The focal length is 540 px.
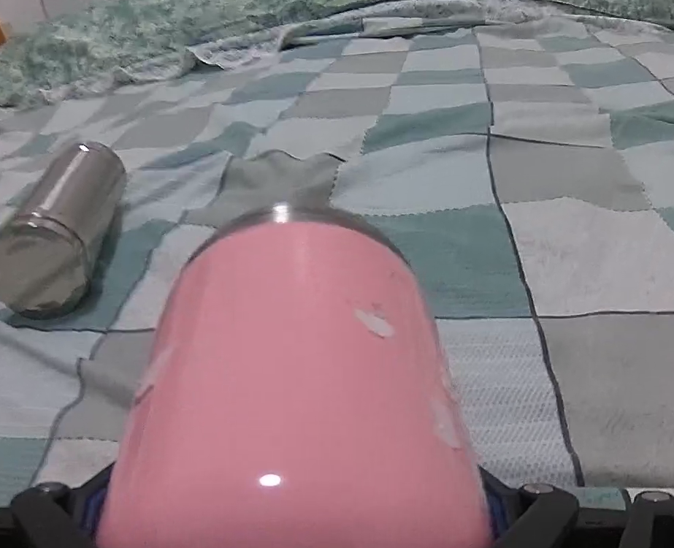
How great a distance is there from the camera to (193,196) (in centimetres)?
37.7

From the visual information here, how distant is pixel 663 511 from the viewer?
75 millimetres

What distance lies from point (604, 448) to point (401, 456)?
107 millimetres

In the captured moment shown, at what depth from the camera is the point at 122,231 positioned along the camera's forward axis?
1.143ft

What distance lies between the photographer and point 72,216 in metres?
0.293

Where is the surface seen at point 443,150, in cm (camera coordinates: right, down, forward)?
(7.6, -8.8, 37.7)

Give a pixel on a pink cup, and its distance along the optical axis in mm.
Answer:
(295, 411), 84 mm

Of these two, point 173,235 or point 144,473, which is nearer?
point 144,473

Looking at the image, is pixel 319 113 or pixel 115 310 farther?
pixel 319 113

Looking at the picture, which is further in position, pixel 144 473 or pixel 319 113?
pixel 319 113

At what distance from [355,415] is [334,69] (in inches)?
26.36

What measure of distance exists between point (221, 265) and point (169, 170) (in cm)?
33.6

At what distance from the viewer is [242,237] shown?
129 millimetres

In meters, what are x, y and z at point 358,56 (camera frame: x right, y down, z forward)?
(0.035, -0.310, 0.733)

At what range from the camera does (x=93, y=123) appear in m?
0.743

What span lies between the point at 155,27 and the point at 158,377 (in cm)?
115.7

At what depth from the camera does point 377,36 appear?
32.96 inches

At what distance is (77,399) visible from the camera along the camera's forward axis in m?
0.208
